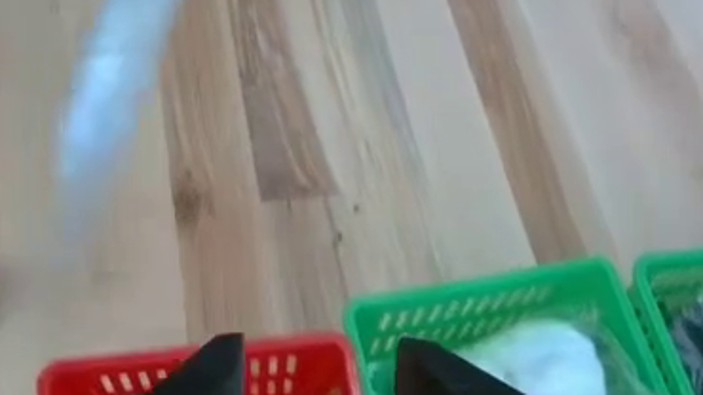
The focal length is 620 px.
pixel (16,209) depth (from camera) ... 0.283 meters
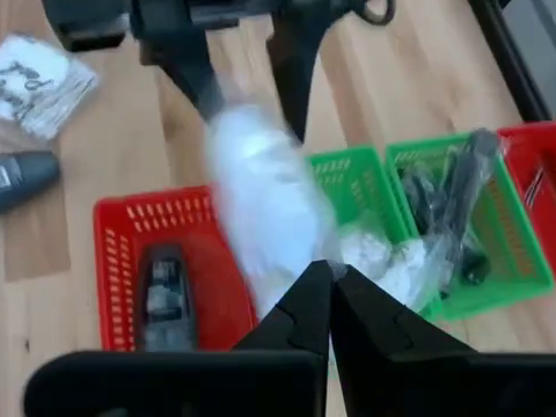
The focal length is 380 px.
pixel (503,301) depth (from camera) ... 0.291 meters
